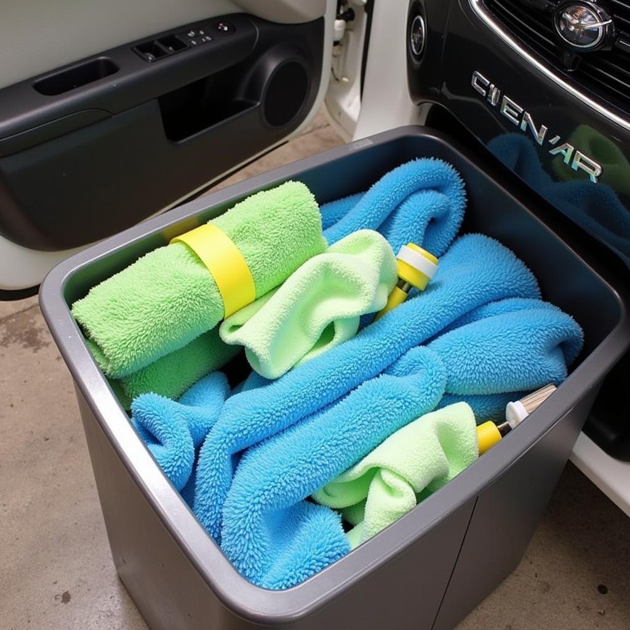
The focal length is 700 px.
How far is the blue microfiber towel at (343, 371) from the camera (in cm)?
51.7
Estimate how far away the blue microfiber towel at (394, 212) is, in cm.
62.4
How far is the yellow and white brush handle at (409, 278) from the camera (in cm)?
58.3
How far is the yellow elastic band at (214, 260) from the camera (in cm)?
52.8
